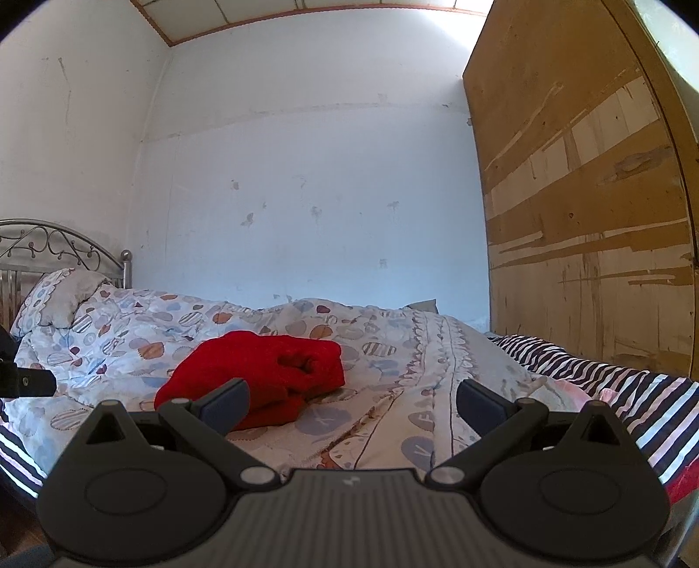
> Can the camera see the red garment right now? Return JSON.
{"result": true}
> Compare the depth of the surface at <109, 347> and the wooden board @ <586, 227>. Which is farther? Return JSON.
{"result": "wooden board @ <586, 227>"}
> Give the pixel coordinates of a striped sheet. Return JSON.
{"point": [581, 376]}
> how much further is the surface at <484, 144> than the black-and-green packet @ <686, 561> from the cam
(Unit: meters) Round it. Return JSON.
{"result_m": null}
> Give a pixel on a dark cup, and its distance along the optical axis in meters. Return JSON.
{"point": null, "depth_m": null}
